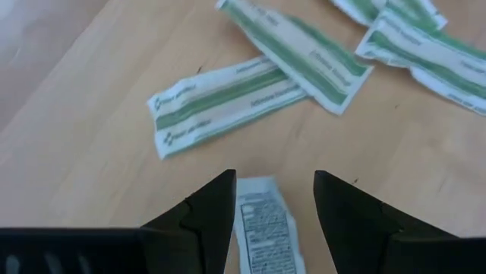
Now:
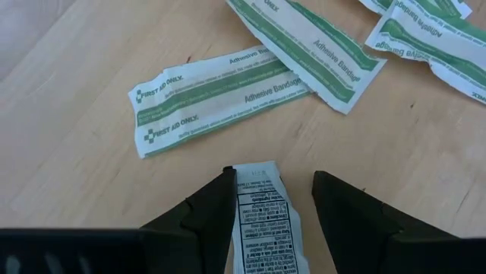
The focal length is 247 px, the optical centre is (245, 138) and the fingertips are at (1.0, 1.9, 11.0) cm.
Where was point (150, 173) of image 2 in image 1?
[170, 173]
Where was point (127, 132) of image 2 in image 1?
[148, 136]
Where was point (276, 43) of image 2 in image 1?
[277, 53]
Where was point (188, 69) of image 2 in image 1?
[200, 79]
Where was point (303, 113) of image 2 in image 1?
[302, 115]
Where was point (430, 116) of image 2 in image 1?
[412, 115]
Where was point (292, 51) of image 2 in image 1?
[291, 60]
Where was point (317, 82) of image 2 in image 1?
[314, 87]
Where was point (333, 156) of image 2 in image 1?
[328, 151]
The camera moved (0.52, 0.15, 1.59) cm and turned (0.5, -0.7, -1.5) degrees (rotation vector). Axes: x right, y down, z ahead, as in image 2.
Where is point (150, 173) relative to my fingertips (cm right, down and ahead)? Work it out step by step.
In image 1: (170, 173)
Lens distortion: small
With the camera's turn undone = (170, 173) rotated by (-0.5, 0.7, 1.5) degrees = (172, 173)
Disparity in x = 172 - 150 = 22 px
Pixels from centre = 172 - 245 = -73 px
Depth = (focal length * move right - pixels from centre * move ahead) / disparity = (247 * 0.52 - (-73) * 1.59) / 22 = (128.44 - (-116.07)) / 22 = 244.51 / 22 = 11.1 cm
Right of the camera = (x - centre x) * depth / focal length = (150 - 245) * 11.1 / 247 = -4.3 cm
Down from the camera = (y - centre y) * depth / focal length = (173 - 138) * 11.1 / 247 = 1.6 cm
Offset = (right, down, depth) - fingertips = (-4.3, 1.6, 11.1) - (1.0, 1.9, 11.0) = (-5.3, -0.3, 0.1) cm
If I closed now, would that point be between the fingertips? no
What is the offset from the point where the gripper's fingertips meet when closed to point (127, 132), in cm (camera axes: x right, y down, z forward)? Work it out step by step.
In image 1: (148, 136)
Lens distortion: small
With the camera's turn undone = (148, 136) rotated by (-0.5, 0.7, 1.5) degrees = (152, 136)
Disparity in x = 152 - 127 = 25 px
Pixels from centre = 152 - 245 = -93 px
Depth = (focal length * move right - pixels from centre * move ahead) / disparity = (247 * 0.52 - (-93) * 1.59) / 25 = (128.44 - (-147.87)) / 25 = 276.31 / 25 = 11.1 cm
Right of the camera = (x - centre x) * depth / focal length = (127 - 245) * 11.1 / 247 = -5.3 cm
Down from the camera = (y - centre y) * depth / focal length = (132 - 138) * 11.1 / 247 = -0.3 cm
Offset = (right, down, depth) - fingertips = (-5.3, -0.3, 11.1) - (1.0, 1.9, 11.0) = (-6.3, -2.2, 0.1) cm
If I closed now, would that point be between the fingertips? no
